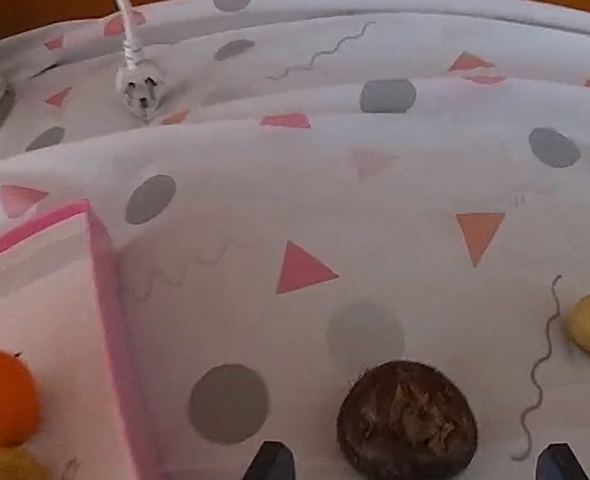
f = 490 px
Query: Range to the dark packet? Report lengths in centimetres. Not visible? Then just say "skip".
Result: skip
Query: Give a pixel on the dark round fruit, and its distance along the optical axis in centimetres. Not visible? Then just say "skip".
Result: (x=408, y=435), 13.5 cm
